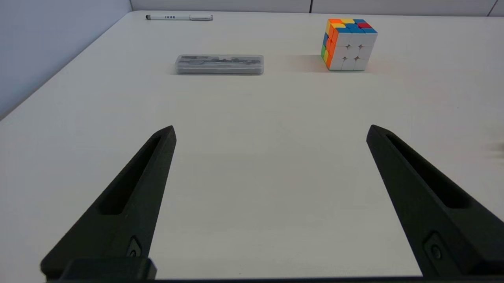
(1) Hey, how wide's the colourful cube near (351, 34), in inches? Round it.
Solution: 3 in
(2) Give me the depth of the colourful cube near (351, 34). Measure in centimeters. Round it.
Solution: 34 cm
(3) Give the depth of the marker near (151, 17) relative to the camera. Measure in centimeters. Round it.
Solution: 54 cm
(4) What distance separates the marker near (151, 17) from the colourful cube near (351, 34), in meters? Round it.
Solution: 0.43 m
